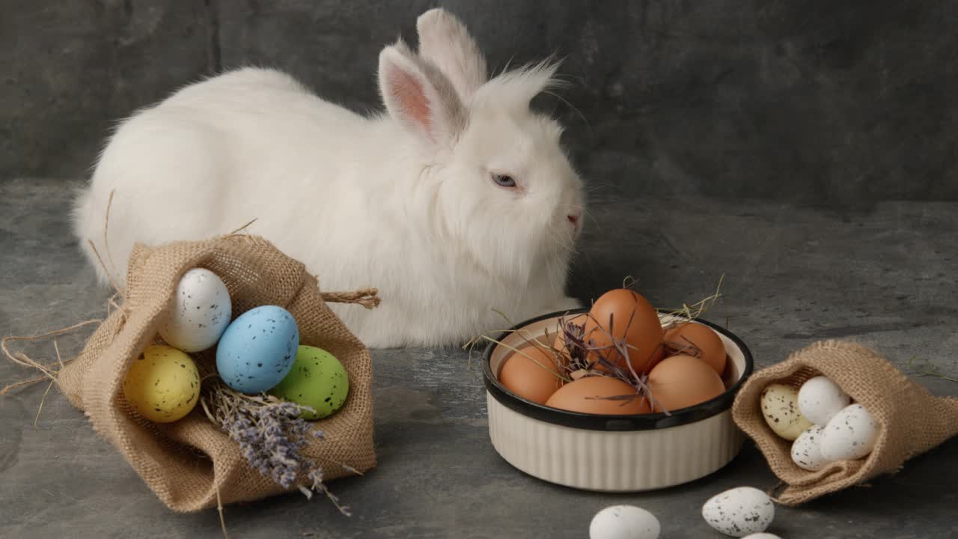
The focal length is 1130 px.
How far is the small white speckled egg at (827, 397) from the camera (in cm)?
223.4
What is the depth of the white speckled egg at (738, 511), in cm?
218.9
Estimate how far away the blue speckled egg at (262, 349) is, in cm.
233.8
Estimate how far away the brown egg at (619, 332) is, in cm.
243.8
